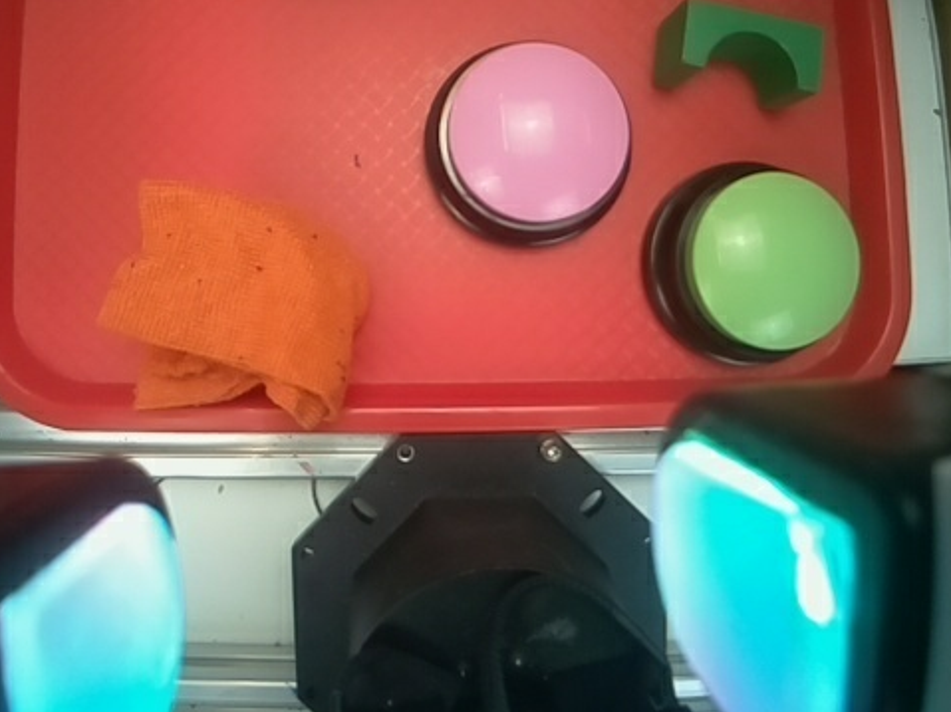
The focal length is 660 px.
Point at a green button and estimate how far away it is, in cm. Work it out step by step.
Location: (771, 260)
Edge pixels: (774, 171), (774, 350)
Size in the image = 350 - 171 = 179 px
True size ~ 7.1 cm
Distance = focal length * true size / size in the image = 660 * 7.1 / 179 = 26.2 cm
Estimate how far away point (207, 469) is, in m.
0.276
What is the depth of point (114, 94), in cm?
28.0
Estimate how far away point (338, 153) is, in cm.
28.4
